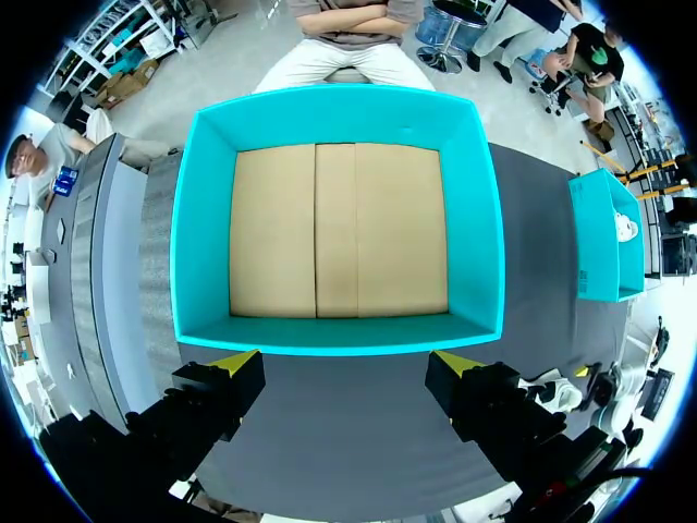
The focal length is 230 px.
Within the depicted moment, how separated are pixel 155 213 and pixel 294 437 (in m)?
0.533

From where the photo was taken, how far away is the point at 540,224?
1.149 ft

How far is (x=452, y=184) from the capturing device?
0.311 m

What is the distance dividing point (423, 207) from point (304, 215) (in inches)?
7.34

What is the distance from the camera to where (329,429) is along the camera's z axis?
0.344 m

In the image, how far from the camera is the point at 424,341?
8.43 inches

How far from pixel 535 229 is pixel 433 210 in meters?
0.246

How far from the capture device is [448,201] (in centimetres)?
33.2

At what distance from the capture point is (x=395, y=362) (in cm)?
34.6

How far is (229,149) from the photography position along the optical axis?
312 millimetres

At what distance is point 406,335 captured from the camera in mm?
243

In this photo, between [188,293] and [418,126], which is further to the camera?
[418,126]

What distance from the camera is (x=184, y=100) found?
59.6cm

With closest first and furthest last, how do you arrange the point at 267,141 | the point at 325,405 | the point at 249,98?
the point at 249,98 → the point at 267,141 → the point at 325,405

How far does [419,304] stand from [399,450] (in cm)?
30.9

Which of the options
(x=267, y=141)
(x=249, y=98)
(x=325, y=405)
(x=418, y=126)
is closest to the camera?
(x=249, y=98)

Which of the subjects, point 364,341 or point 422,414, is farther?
point 422,414

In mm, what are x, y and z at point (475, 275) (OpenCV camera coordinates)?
(164, 10, 261)

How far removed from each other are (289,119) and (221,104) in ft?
0.329

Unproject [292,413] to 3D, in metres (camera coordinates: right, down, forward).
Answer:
(-0.097, 0.262, 0.344)

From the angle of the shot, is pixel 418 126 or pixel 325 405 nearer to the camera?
pixel 418 126

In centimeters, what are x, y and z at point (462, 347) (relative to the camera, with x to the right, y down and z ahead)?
(20.1, 13.9, 34.7)

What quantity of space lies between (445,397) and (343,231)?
11.37 inches
